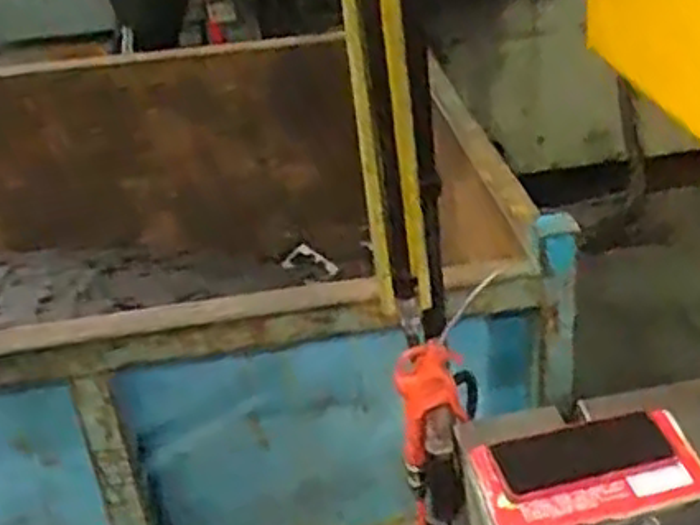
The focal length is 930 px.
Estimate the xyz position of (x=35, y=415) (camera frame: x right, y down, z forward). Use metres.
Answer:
(-0.373, 0.183, 1.169)

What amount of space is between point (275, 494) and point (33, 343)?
0.400 m

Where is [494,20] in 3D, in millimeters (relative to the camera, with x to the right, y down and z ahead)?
(446, -745, 2848)

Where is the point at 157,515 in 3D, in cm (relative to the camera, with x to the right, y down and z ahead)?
(-25.4, 33.9, 128.5)

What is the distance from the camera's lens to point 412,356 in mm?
908

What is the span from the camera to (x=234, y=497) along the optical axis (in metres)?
1.292

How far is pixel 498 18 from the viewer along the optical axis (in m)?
2.865

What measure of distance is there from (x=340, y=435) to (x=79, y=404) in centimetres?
33.7

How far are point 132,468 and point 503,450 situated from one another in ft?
1.833

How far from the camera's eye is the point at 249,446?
49.31 inches

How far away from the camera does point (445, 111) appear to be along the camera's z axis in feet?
5.024

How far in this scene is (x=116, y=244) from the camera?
7.111 feet

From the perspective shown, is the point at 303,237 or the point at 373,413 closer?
the point at 373,413

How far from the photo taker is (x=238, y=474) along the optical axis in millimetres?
1273

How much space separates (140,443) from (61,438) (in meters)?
0.092

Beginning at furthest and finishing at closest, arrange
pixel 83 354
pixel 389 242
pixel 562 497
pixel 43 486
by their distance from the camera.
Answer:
1. pixel 43 486
2. pixel 83 354
3. pixel 389 242
4. pixel 562 497

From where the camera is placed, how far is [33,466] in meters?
1.221

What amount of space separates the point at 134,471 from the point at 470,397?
17.41 inches

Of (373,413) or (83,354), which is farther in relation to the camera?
(373,413)

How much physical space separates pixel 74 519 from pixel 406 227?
0.675 metres

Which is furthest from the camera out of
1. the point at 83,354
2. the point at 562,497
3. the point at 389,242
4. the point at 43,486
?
the point at 43,486

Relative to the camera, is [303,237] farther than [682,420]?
Yes

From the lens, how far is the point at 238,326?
3.673 ft
